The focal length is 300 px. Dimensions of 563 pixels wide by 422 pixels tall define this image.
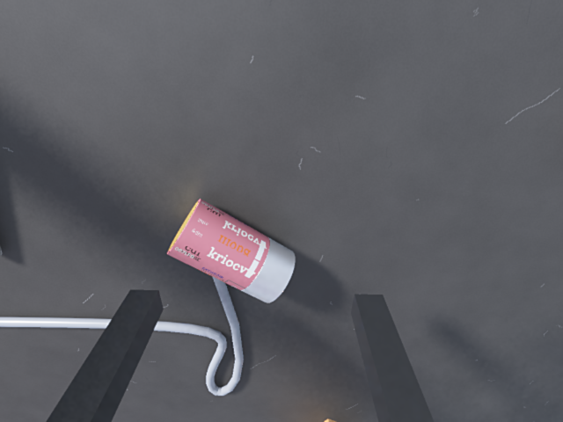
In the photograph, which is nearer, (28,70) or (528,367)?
(28,70)

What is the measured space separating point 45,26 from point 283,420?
13.02 inches

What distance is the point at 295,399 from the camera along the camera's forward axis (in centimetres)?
26.1

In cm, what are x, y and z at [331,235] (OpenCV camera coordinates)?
(3.0, 1.5, 18.0)

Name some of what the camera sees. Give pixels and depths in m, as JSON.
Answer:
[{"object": "battery", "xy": [233, 252], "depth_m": 0.147}]

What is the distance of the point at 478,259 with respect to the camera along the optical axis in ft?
0.631

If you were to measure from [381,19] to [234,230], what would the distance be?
0.117 meters

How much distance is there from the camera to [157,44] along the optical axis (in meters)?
0.130

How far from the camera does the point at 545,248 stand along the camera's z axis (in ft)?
0.621

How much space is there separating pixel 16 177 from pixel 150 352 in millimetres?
150

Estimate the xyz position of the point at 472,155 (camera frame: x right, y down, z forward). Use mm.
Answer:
(102, -30, 158)

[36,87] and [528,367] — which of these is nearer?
[36,87]

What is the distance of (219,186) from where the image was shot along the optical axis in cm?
16.3

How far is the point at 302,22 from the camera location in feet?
0.418

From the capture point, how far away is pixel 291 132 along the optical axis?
150 millimetres

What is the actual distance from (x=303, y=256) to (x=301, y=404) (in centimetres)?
16.6

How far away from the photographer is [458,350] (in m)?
0.236

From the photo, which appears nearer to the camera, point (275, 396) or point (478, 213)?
point (478, 213)
